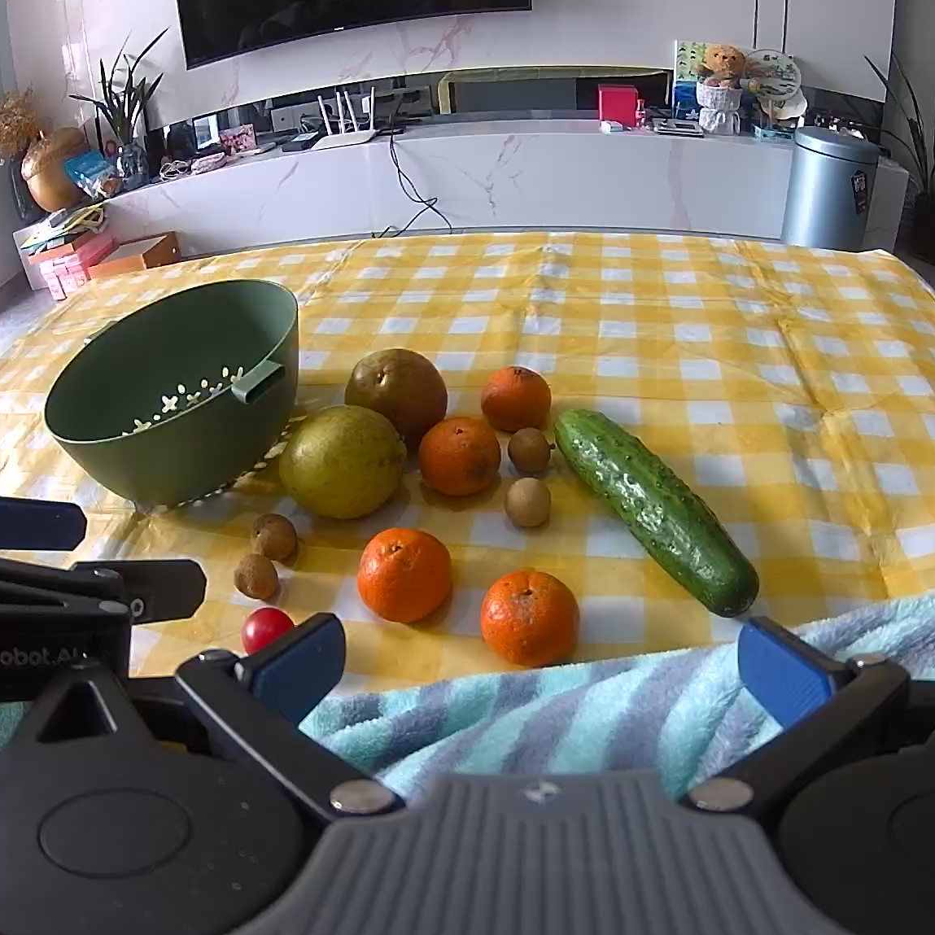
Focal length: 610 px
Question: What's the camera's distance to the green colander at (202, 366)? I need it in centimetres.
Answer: Depth: 44.0 centimetres.

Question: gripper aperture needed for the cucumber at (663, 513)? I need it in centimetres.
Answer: Best guess: 3.6 centimetres.

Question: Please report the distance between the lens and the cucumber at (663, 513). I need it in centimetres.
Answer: 29.3 centimetres or so.

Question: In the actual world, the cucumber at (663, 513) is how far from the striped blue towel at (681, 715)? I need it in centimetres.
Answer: 15.1 centimetres or so.

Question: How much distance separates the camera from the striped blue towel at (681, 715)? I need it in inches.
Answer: Maybe 5.9 inches.

